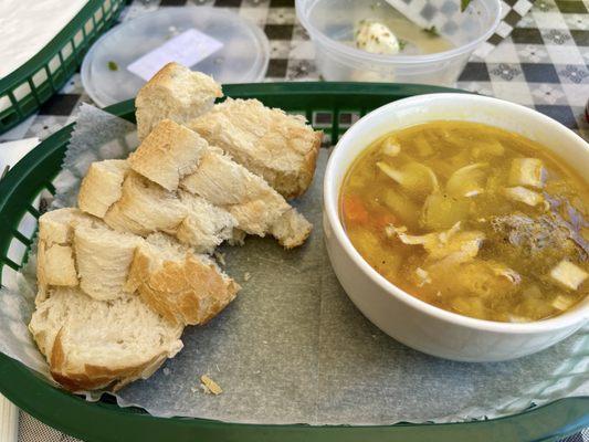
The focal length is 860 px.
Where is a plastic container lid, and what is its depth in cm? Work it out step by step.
Position in the image: (158, 31)
Opposite edges: (83, 64), (266, 38)
Size in the image = sqrt((266 - 83)**2 + (64 - 38)**2) = 185 px
Real size ~ 11.6 cm
Depth = focal length * real size / size in the image = 860 * 11.6 / 185 = 53.9 cm
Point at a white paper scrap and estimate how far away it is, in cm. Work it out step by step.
Position in the image: (177, 53)
Opposite edges: (128, 70), (218, 40)
Size in the image = sqrt((218 - 128)**2 + (70 - 40)**2) = 95 px
Real size ~ 5.9 cm
Depth = focal length * real size / size in the image = 860 * 5.9 / 95 = 53.4 cm
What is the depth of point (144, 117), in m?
0.422
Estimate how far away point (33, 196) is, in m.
0.422
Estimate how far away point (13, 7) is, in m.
0.517
